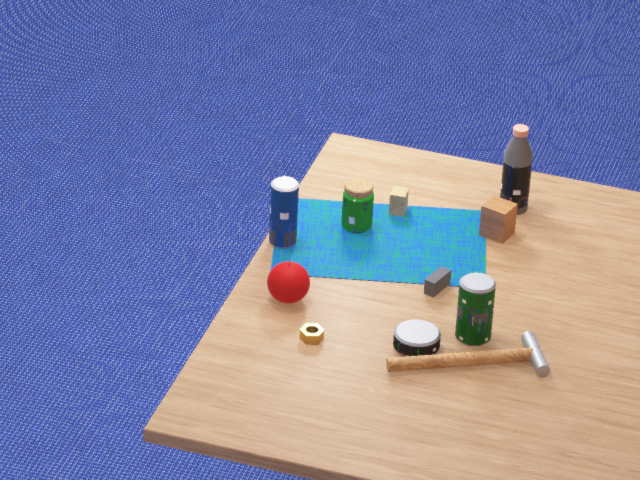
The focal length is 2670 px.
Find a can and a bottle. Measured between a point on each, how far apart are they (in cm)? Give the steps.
Can: pixel (416, 338), depth ≈ 482.2 cm
Bottle: pixel (517, 169), depth ≈ 520.9 cm
Offset in the image plane ≈ 37.9 cm
Depth offset = 520.9 − 482.2 = 38.7 cm
Straight-line distance = √(offset in the image plane² + depth offset²) = √(37.9² + 38.7²) = 54.2 cm
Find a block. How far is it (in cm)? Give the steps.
Location: (498, 219)
Edges: (496, 240), (500, 198)
Apparent size = √((500 − 496)² + (240 − 198)²) = 42 px
True size ≈ 8.3 cm
Distance = focal length × true size ÷ apparent size = 2670 × 8.3 ÷ 42 = 527.6 cm
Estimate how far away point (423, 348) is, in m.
4.811
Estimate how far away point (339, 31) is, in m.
7.394
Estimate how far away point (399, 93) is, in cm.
711.0
